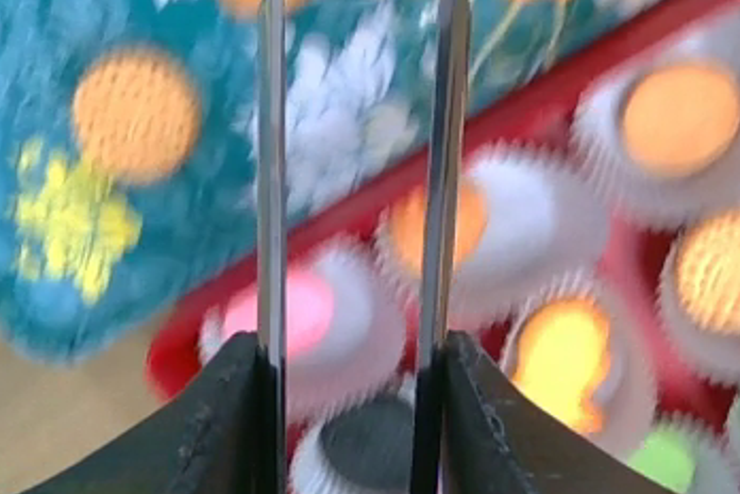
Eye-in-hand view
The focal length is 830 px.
Pushing the orange cookie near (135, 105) leftward: does that bring it nearer the image centre?
[A] no [B] yes
[A] no

Does a rightward nudge carry the orange cookie toward the centre or away from the centre of the image?
[A] toward the centre [B] away from the centre
[A] toward the centre

